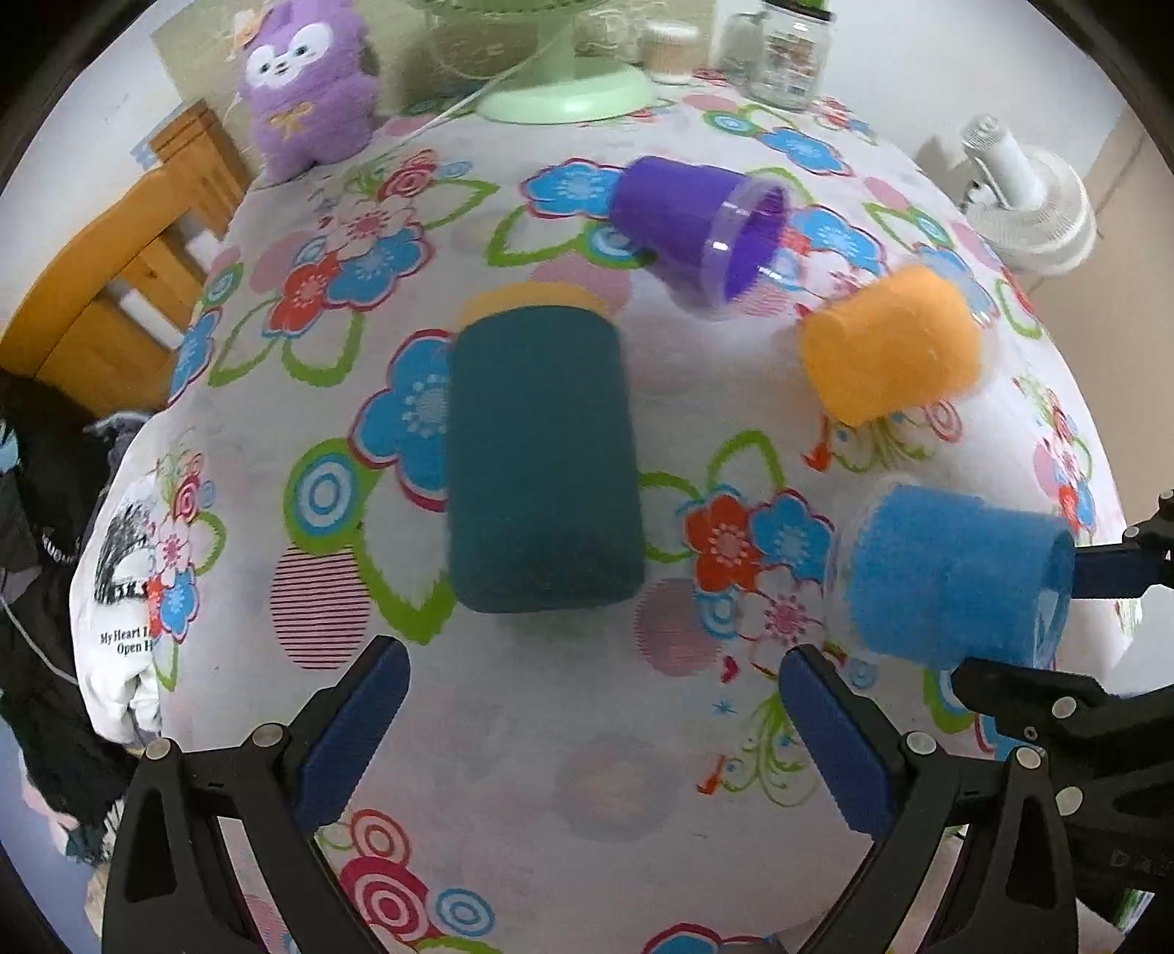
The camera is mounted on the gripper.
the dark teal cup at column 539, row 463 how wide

The dark teal cup at column 539, row 463 has a width of 6.4cm.

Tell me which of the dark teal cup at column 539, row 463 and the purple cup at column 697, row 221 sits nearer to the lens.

Comparing how far the dark teal cup at column 539, row 463 and the purple cup at column 697, row 221 are from the camera, the nearer is the dark teal cup.

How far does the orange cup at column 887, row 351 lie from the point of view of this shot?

The distance between the camera and the orange cup at column 887, row 351 comes out to 14.7cm.

